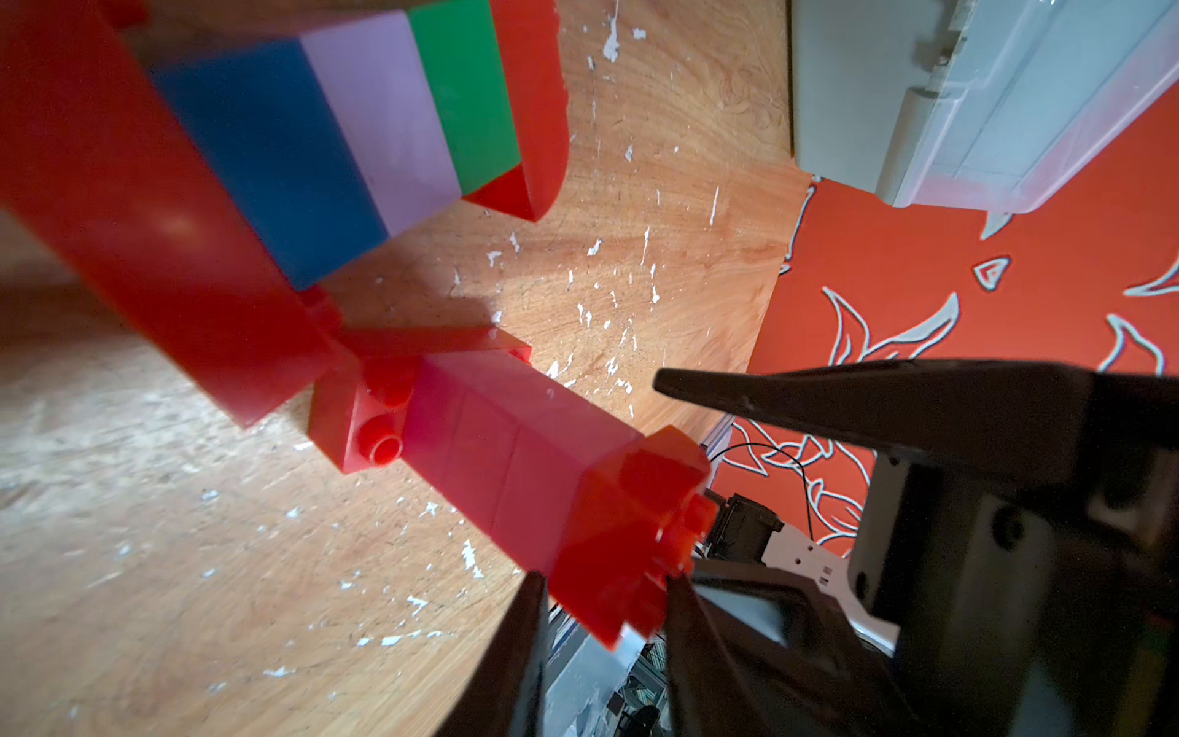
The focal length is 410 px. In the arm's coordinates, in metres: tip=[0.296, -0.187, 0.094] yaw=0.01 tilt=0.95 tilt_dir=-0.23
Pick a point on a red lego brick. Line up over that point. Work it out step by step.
Red lego brick: at (108, 182)
Where the gripper would land: (596, 590)
Error right in the image ~ -0.029 m
Error up in the image ~ 0.083 m
Image right, in the arm's axes = (cos(yaw), sin(yaw)) = (cos(0.01), sin(0.01)) = (1.000, 0.010)
Image up, in the arm's axes = (-sin(yaw), cos(yaw)) = (-0.010, 1.000)
Move = error right * image right + error up * image up = -0.029 * (1.000, 0.010) + 0.083 * (-0.010, 1.000) = (-0.030, 0.083) m
Goal = tip + move = (0.296, -0.187) + (-0.030, 0.083) = (0.266, -0.104) m
Distance to move = sqrt((-0.030)**2 + 0.083**2) = 0.088 m
Already lined up (within 0.02 m)? 0.088 >= 0.02, so no
